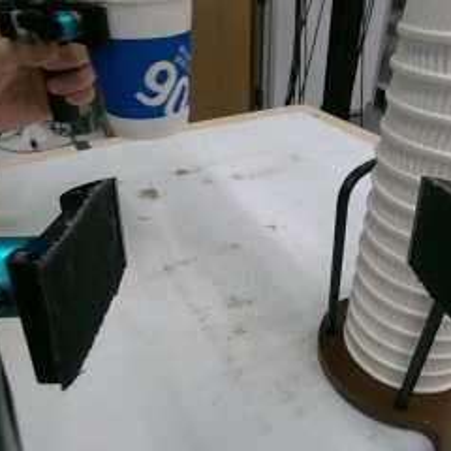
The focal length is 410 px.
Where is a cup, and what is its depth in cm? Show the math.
Location: (141, 68)
Edge pixels: (94, 69), (188, 69)
Span in pixels = 188 − 94 = 94 px
True span ≈ 6.0 cm
Depth = focal length × true span ÷ span in pixels = 410 × 6.0 ÷ 94 = 26.2 cm
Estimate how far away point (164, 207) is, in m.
0.450
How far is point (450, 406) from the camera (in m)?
0.232
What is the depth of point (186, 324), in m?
0.305
